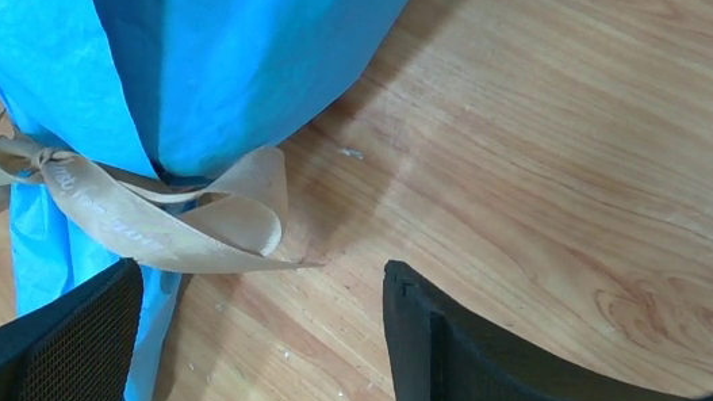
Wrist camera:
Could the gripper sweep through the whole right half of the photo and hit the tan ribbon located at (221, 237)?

no

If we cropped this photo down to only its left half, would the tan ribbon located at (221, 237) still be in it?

yes

